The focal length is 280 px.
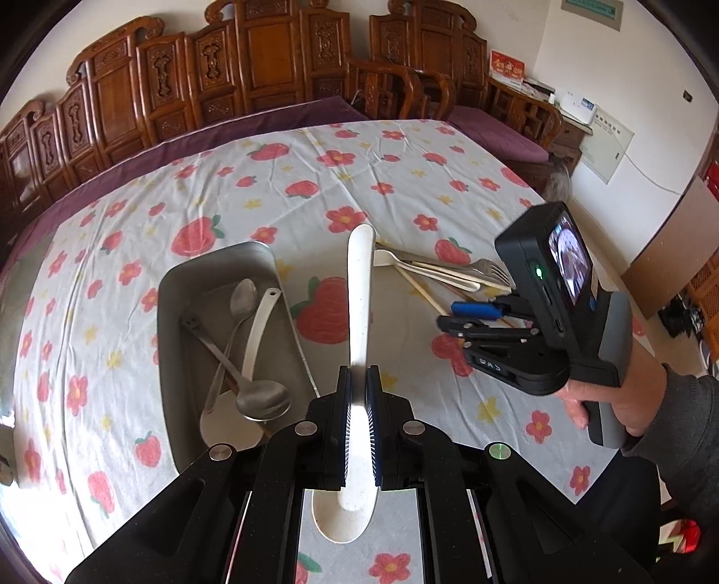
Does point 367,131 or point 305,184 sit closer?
point 305,184

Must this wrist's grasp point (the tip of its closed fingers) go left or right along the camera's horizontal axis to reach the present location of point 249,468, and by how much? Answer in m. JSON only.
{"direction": "left", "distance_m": 0.033}

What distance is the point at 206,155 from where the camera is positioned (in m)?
0.457

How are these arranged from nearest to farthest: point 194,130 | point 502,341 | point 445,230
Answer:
point 502,341
point 445,230
point 194,130

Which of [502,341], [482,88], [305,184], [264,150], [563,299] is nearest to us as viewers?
[563,299]

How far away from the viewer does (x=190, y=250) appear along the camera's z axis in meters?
0.313

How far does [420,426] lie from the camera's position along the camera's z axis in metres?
0.079

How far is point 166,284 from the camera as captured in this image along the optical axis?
223 mm

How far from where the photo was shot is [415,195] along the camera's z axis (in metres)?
0.398

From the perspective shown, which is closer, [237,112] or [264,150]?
[264,150]

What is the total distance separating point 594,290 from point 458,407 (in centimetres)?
15.7

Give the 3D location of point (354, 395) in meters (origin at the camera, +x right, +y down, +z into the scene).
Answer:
(-0.002, 0.039, 0.117)

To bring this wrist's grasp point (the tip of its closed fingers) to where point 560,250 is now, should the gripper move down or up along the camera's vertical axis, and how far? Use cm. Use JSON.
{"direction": "up", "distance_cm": 6.7}

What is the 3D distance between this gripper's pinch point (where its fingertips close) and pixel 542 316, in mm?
110

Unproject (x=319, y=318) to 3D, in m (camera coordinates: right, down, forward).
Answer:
(-0.039, 0.013, 0.273)

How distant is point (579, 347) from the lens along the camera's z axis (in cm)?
11.9

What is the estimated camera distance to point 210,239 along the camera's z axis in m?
0.325

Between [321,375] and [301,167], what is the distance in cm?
35.9

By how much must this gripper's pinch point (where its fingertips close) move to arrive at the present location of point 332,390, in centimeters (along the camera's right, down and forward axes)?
(-2.3, 3.9, 10.5)

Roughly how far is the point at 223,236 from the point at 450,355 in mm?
312

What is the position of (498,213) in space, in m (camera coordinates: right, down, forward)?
(0.231, -0.154, 0.399)

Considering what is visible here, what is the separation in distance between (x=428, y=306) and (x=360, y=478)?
0.661 feet

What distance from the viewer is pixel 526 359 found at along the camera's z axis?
0.150 meters

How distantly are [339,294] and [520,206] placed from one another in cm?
38.3

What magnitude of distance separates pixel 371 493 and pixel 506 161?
111.7 centimetres

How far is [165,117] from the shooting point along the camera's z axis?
73.4 cm
